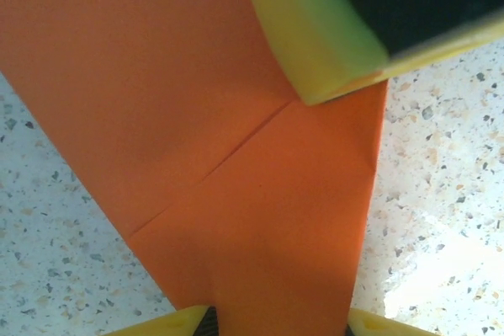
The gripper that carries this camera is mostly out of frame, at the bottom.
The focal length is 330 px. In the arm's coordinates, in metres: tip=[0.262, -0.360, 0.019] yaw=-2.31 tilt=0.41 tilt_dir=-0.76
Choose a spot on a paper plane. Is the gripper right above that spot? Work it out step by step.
Paper plane: at (252, 219)
Where the gripper would land: (273, 315)
Error right in the image: about -0.006 m
Error up in the image: about 0.028 m
Image right, in the arm's axes = (cos(yaw), sin(yaw)) = (cos(-2.31), sin(-2.31)) = (-0.674, -0.739)
Image up, in the arm's axes = (-sin(yaw), cos(yaw)) = (0.739, -0.674)
Move = error right * image right + error up * image up = -0.006 * (-0.674, -0.739) + 0.028 * (0.739, -0.674) = (0.025, -0.014) m
Target = tip + move = (0.262, -0.360) + (0.025, -0.014) = (0.287, -0.374) m
Length of the move = sqrt(0.025^2 + (-0.014)^2) = 0.029 m
Lined up (within 0.02 m)? 0.029 >= 0.02, so no
